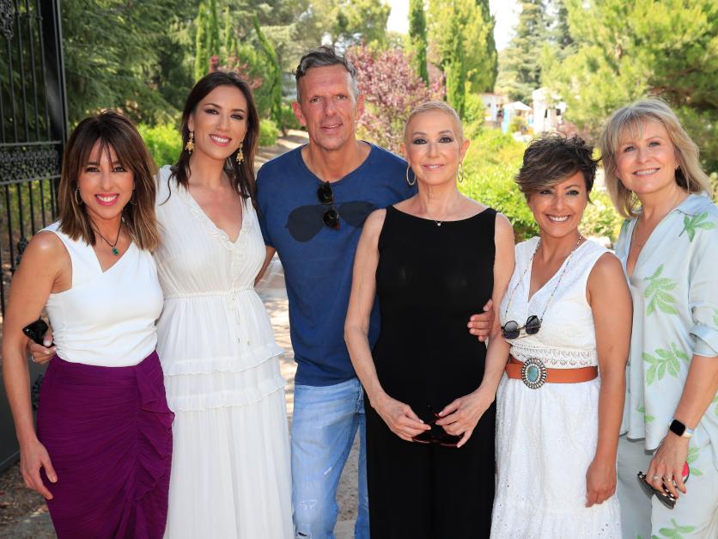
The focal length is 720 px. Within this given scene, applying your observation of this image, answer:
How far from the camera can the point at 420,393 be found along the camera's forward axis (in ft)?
8.48

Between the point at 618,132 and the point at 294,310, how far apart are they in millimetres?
1508

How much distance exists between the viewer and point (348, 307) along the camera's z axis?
2887 mm

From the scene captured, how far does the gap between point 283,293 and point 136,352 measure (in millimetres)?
6923

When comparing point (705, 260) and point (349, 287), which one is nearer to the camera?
point (705, 260)

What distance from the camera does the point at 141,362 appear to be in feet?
8.62

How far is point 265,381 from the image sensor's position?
293 cm

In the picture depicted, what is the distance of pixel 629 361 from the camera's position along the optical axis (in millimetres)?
2583

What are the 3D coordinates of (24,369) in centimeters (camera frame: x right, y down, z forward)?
(-117, 35, 255)

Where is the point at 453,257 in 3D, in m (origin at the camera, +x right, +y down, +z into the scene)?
(0.34, -0.04, 2.58)

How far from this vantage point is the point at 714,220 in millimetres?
2352

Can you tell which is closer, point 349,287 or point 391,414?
point 391,414

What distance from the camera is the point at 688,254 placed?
2.36m

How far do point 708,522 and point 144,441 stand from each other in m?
1.98

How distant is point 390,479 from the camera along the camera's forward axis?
263 centimetres

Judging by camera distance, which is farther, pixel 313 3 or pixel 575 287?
pixel 313 3

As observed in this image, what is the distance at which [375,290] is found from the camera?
2.77 m

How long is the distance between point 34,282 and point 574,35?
650 inches

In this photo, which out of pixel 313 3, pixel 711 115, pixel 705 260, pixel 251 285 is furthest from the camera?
pixel 313 3

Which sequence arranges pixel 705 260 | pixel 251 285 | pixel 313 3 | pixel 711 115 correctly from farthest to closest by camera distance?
pixel 313 3, pixel 711 115, pixel 251 285, pixel 705 260

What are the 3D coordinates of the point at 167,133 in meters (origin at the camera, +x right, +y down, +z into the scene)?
(-5.81, -4.13, 22.15)

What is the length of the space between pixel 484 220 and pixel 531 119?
149 feet

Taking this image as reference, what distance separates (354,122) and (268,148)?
83.9ft
